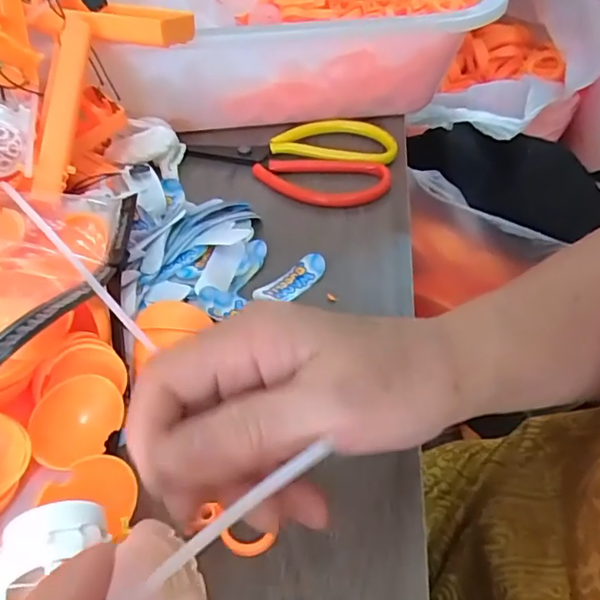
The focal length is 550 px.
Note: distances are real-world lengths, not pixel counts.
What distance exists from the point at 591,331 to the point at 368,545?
127mm

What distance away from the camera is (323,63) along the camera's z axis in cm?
36.7

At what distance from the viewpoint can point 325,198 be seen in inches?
14.04

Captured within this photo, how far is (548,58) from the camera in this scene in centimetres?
76.3

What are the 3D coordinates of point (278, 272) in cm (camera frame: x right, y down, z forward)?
(-1.2, -1.6, 32.4)

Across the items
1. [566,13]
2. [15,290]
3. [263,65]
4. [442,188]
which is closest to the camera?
[15,290]

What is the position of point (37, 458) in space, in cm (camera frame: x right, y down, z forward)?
(-10.9, 6.6, 23.0)

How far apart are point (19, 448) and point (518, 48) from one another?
856 mm

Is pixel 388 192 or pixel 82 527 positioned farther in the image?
pixel 388 192

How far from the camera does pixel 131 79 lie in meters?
0.358

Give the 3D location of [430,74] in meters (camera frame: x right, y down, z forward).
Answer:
(0.094, -0.163, 0.395)

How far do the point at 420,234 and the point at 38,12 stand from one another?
386mm

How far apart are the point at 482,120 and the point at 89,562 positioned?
0.544 meters

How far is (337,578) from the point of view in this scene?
0.718 feet

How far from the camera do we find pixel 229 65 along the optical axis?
0.359m

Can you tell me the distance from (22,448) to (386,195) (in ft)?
0.843

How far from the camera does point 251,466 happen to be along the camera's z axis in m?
0.162

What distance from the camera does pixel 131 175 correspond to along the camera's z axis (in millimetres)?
321

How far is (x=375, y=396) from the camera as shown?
0.546 ft

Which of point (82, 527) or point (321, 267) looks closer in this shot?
point (82, 527)

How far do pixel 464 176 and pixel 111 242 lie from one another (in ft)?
1.418

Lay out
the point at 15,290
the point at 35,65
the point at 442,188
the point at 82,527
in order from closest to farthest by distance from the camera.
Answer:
the point at 82,527 → the point at 15,290 → the point at 35,65 → the point at 442,188
